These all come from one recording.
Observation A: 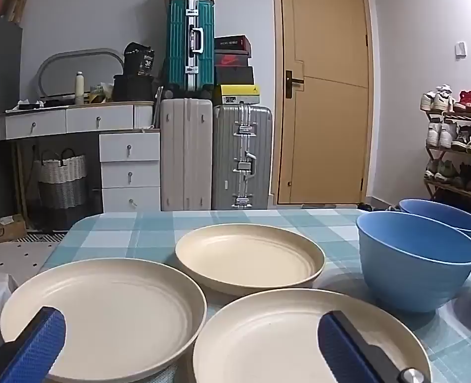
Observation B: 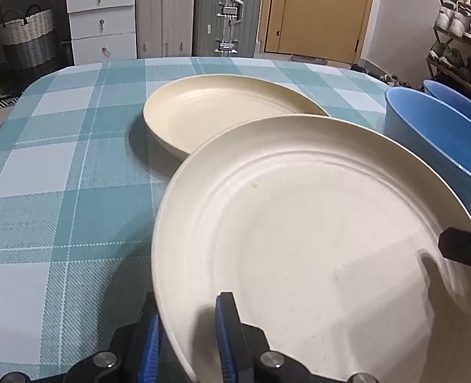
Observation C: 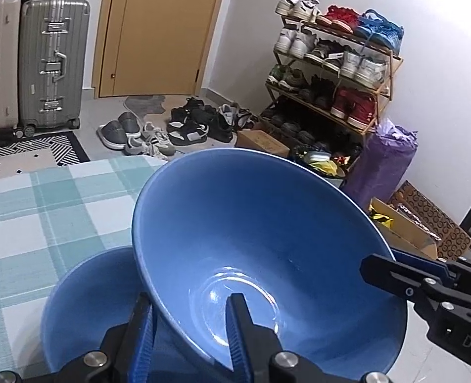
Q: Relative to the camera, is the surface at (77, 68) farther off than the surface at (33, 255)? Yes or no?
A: yes
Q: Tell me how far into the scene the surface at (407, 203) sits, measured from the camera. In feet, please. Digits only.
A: 5.7
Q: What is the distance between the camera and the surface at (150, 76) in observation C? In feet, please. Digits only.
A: 9.0
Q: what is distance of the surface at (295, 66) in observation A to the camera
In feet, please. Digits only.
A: 8.7
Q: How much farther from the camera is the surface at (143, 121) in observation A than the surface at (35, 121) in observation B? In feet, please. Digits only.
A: 5.2
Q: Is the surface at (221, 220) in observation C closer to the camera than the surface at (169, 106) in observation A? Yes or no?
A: yes
